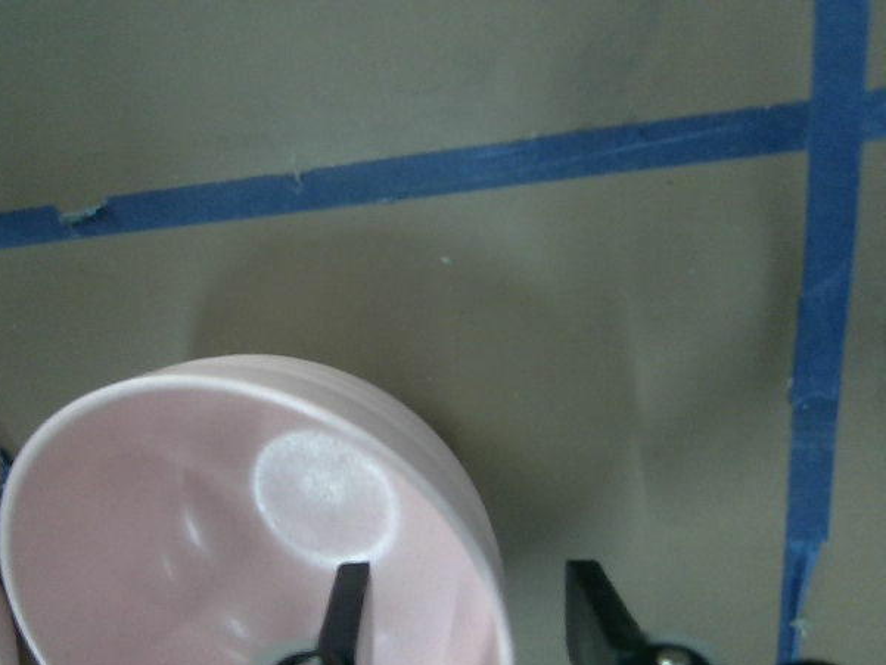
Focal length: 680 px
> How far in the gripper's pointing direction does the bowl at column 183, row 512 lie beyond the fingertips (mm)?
33 mm.
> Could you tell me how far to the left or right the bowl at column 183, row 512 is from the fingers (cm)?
Left 7.8 cm.
